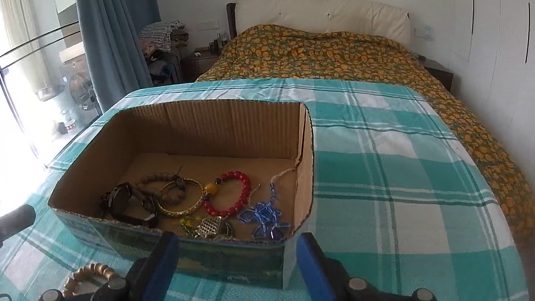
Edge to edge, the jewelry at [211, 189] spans 65 millimeters.
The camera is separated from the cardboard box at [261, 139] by 333 millimeters.
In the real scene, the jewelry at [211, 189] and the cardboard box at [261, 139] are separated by 99 millimeters, point to point.
